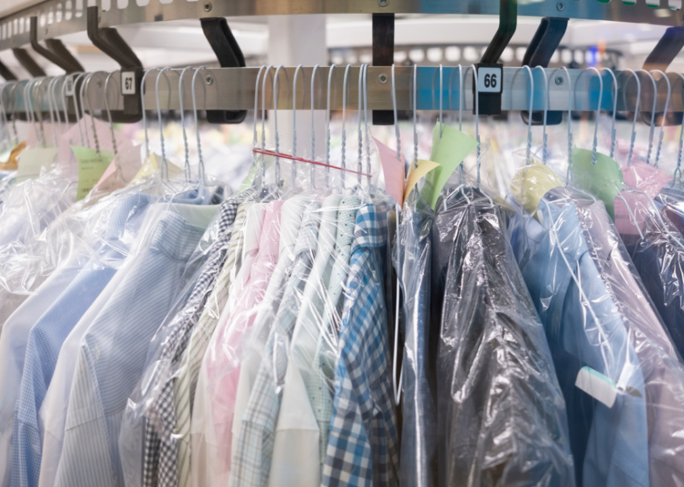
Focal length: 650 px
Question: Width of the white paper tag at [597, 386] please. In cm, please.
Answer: 2.0 centimeters

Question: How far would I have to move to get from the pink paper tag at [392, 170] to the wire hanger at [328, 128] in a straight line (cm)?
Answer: Just about 11.5 centimeters.

